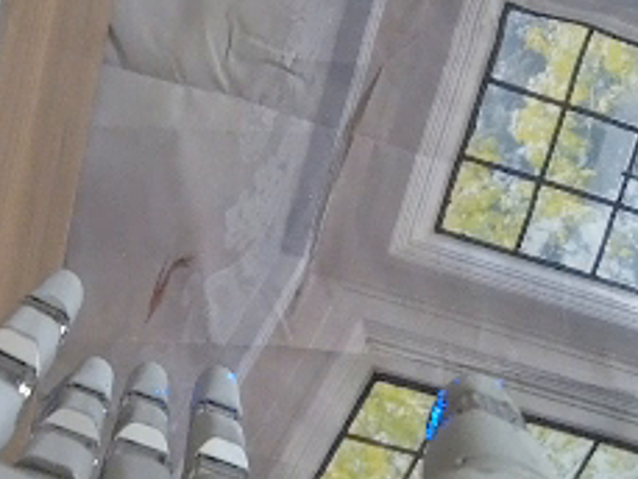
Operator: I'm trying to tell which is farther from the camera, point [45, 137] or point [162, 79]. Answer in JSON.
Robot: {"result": "point [162, 79]"}
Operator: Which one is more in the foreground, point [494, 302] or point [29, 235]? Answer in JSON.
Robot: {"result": "point [29, 235]"}
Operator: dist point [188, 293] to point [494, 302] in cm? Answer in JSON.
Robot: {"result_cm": 25.1}
